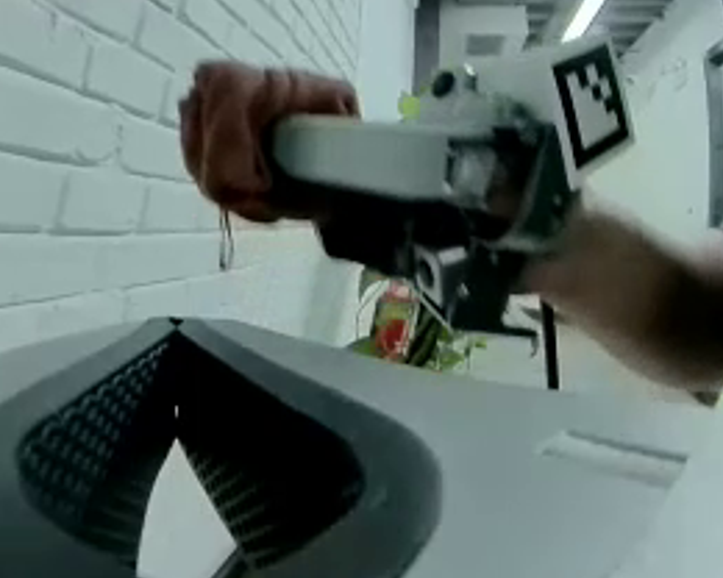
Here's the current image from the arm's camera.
Q: Give the 3D distance separating the point at (168, 45) and the point at (140, 193). Use centimetres.
A: 17.4 cm
Q: I need the actual distance from the point at (279, 15) to the point at (162, 279), not the on-screen one. Use centimetres.
A: 51.7 cm
Q: Which one is closer to the lens, the point at (223, 162) or the point at (279, 15), in this image?
A: the point at (223, 162)
Q: What depth would a depth sensor at the camera report for the point at (348, 65)? Use centimetres.
A: 122.2 cm
